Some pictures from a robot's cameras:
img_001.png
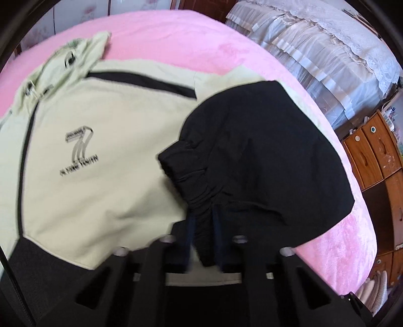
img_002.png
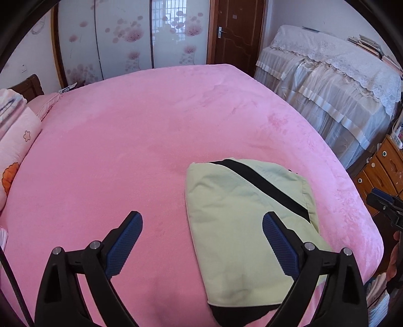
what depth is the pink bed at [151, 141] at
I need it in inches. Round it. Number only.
18
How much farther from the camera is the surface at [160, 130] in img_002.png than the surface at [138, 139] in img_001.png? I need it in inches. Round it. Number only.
14
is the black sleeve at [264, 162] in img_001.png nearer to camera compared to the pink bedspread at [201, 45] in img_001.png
yep
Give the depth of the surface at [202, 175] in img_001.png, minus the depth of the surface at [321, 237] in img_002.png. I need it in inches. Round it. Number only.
-4
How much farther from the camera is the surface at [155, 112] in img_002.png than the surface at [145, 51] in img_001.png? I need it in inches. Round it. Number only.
13
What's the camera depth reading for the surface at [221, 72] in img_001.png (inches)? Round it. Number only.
10
